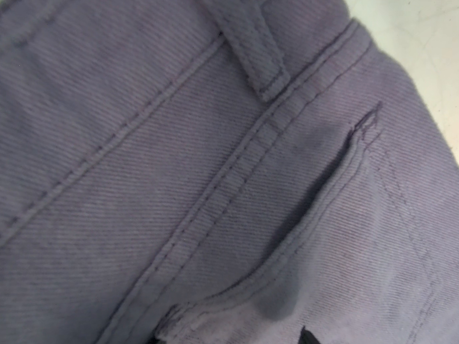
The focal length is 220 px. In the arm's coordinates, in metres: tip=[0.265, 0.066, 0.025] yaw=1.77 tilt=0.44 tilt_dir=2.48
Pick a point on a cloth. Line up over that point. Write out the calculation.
Cloth: pixel (141, 201)
Going straight down, the gripper lands at: (232, 322)
Offset right in the image ≈ -0.033 m
Offset up in the image ≈ 0.054 m
Image right, in the arm's axes = (cos(yaw), sin(yaw)) = (cos(1.77), sin(1.77)) = (-0.198, 0.980)
Image up, in the arm's axes = (-sin(yaw), cos(yaw)) = (-0.980, -0.198)
Move = offset right × image right + offset up × image up = -0.033 × (-0.198, 0.980) + 0.054 × (-0.980, -0.198) = (-0.046, -0.043) m
New position = tip + move = (0.265, 0.066) + (-0.046, -0.043) = (0.219, 0.023) m
Length of the move = √((-0.046)² + (-0.043)²) = 0.063 m
Lined up already (within 0.02 m)? 0.063 ≥ 0.02, so no
